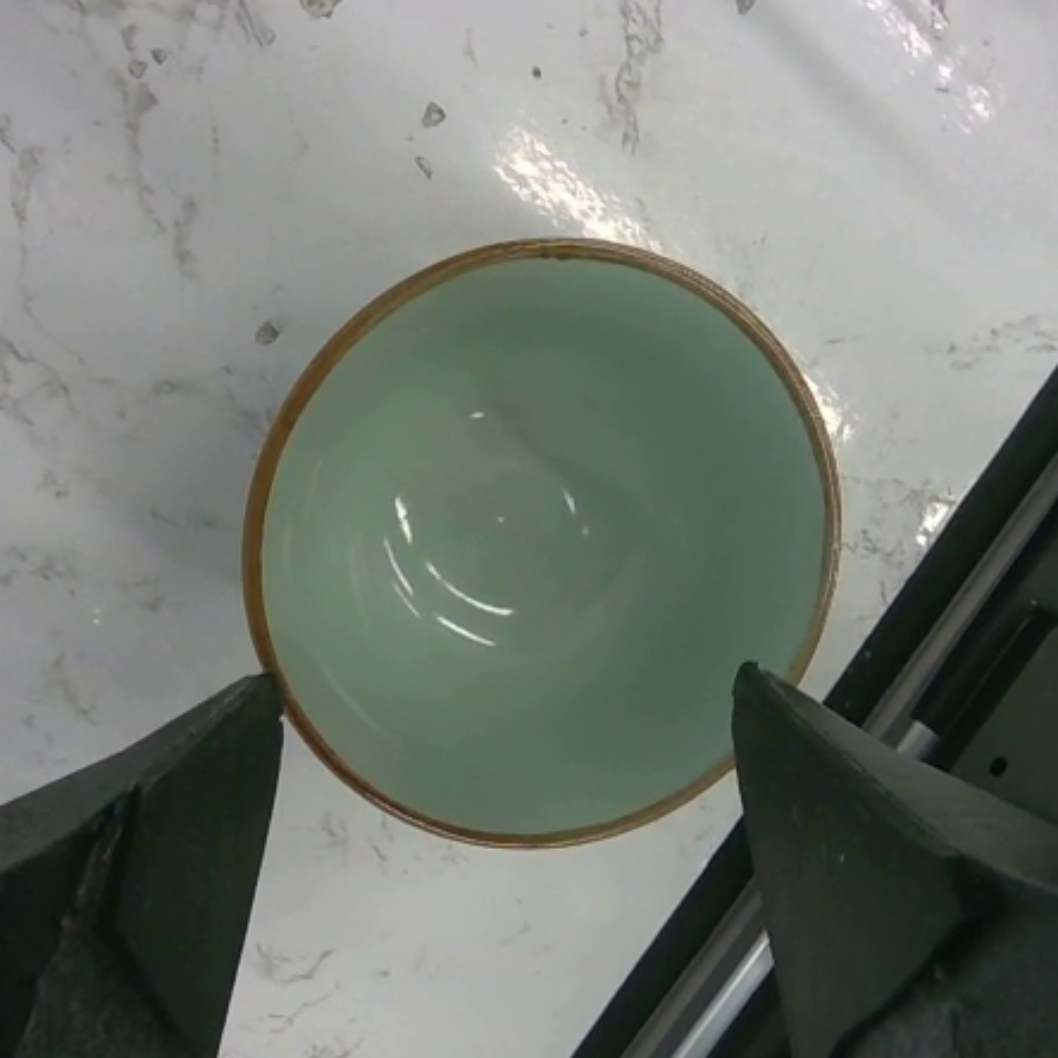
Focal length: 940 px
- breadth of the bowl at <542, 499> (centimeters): 11.8
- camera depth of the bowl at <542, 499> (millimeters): 224
